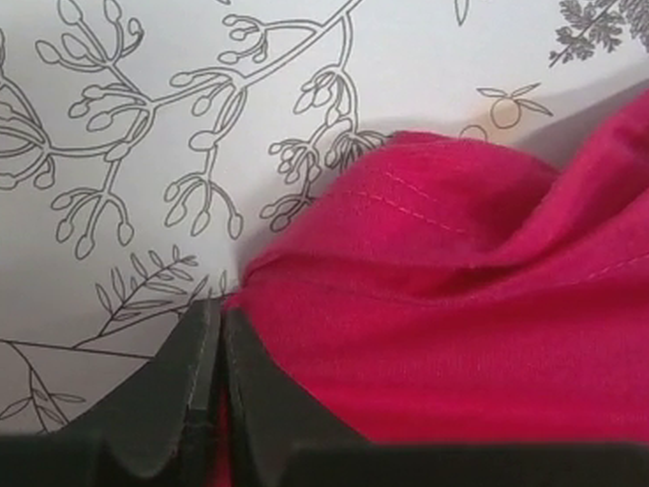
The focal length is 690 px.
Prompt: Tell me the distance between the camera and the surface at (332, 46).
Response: 147 millimetres, roughly.

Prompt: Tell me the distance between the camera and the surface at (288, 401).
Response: 92 millimetres, roughly.

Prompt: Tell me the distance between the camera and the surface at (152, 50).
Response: 139 millimetres, roughly.

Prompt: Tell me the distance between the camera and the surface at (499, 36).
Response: 154 millimetres, roughly.

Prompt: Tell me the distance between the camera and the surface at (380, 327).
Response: 150 millimetres, roughly.

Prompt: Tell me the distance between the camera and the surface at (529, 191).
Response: 154 millimetres, roughly.

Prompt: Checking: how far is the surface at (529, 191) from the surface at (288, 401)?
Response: It comes to 85 millimetres.

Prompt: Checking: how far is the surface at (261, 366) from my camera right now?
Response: The depth is 106 millimetres.

